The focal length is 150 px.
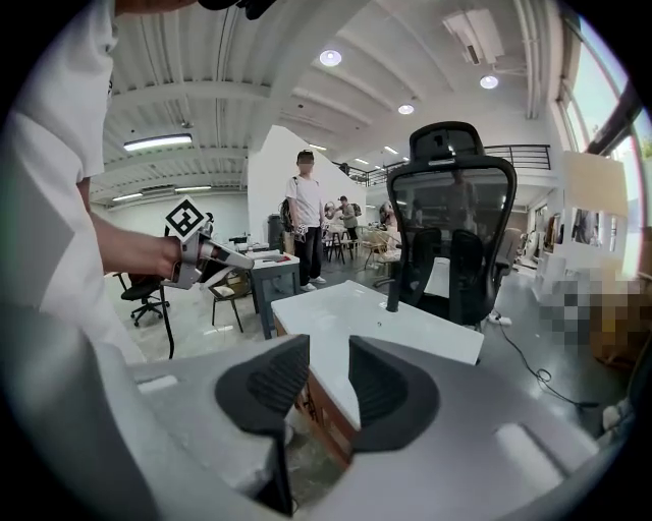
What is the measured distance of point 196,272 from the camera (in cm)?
23.2

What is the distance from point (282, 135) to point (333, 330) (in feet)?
14.288

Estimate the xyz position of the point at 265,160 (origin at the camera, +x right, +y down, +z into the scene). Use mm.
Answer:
(-1337, -2178, 2845)

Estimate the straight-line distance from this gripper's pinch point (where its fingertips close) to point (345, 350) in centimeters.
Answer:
30.8

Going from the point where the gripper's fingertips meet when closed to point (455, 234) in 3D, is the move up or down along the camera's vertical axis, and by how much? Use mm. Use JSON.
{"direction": "up", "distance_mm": 159}

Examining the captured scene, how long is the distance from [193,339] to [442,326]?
82.48 inches

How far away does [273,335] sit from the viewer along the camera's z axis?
1.360 m

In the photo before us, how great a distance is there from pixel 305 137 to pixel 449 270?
215.00 inches

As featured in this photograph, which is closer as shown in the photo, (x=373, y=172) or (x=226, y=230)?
(x=226, y=230)

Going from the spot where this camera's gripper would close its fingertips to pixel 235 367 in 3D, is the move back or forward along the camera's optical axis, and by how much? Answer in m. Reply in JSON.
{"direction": "back", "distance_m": 0.051}

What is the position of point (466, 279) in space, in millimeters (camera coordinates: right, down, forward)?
(578, 77, 510)

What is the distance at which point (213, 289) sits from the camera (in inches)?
53.57

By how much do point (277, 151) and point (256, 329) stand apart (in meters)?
3.623

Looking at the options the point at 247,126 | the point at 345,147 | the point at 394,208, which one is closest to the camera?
the point at 394,208

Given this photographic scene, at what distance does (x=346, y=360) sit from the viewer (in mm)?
321

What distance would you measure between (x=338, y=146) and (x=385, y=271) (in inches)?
206.68

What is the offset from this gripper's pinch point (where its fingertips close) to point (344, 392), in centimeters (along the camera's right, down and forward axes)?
(4.1, 20.0, 13.5)

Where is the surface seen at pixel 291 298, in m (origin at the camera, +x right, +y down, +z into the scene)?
(-0.148, 0.159, 0.622)

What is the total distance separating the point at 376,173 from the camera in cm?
596.7

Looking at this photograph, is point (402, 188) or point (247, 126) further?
point (247, 126)

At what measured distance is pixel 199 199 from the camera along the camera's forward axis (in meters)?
4.012

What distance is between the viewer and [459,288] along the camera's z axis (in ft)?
1.602

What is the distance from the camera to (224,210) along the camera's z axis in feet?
14.491

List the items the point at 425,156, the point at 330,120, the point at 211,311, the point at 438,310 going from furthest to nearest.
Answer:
the point at 330,120 > the point at 211,311 > the point at 438,310 > the point at 425,156

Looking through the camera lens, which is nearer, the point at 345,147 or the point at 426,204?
the point at 426,204

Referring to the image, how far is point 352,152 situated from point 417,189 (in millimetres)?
5707

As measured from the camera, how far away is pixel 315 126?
398.6cm
